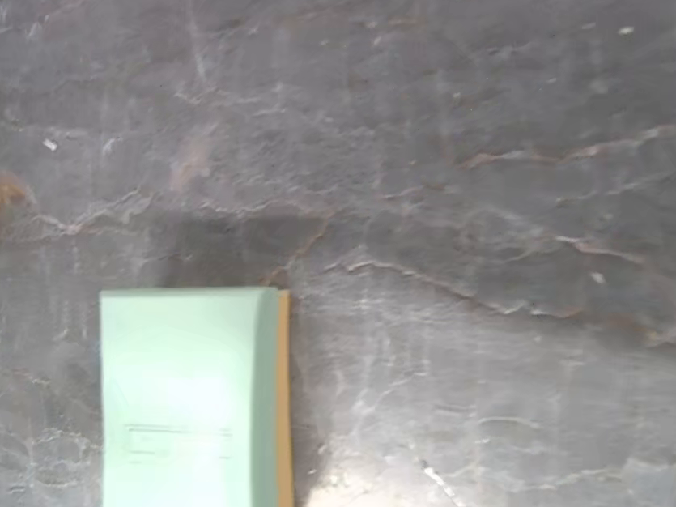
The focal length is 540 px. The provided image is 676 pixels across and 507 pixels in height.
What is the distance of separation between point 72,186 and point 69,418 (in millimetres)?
81

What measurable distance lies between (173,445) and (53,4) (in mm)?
151

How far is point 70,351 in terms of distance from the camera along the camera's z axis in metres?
0.20

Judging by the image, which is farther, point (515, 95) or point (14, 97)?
point (14, 97)

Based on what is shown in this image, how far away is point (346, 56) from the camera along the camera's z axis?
17.2 cm

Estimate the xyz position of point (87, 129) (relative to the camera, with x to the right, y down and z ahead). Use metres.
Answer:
(-0.091, -0.042, 0.190)

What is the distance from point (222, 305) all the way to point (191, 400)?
26 mm

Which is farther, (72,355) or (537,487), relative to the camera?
(72,355)

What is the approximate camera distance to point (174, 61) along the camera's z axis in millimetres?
183

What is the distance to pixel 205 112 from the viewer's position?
18.2 centimetres

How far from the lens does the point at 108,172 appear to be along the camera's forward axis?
190mm

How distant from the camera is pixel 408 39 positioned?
168 millimetres

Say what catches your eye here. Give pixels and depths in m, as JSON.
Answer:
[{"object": "box", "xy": [190, 445], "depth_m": 0.150}]

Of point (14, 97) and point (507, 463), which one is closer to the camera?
point (507, 463)

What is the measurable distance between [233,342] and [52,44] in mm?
127

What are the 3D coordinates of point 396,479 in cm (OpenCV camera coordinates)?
(1.8, 6.8, 17.9)

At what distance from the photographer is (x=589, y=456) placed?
168 mm

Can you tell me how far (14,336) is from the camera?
7.95 inches
